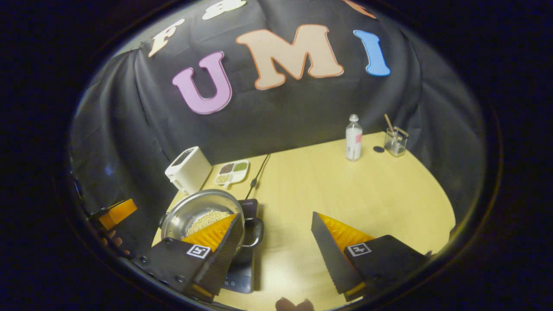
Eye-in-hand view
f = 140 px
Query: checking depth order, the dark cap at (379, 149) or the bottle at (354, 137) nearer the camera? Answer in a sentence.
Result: The bottle is closer.
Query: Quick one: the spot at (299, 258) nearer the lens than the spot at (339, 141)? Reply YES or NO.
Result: YES
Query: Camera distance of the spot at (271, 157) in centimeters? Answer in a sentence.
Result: The depth is 67.0 cm.
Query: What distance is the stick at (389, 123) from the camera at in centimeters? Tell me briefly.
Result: Close to 42.5 cm.
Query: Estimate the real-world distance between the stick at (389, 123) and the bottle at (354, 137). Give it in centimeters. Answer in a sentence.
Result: It comes to 22.4 cm.
